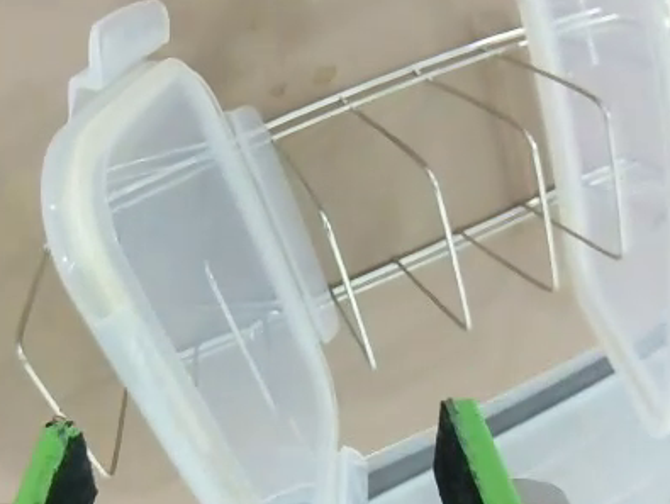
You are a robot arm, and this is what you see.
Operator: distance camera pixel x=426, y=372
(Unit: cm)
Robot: Approximately 34.6 cm.
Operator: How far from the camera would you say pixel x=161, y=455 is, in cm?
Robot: It's about 33.4 cm away.
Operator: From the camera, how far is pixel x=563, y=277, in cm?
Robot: Roughly 34.1 cm from the viewpoint.
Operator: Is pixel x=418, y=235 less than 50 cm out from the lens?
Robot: Yes.
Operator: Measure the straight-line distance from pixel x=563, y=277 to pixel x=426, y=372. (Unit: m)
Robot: 0.097 m
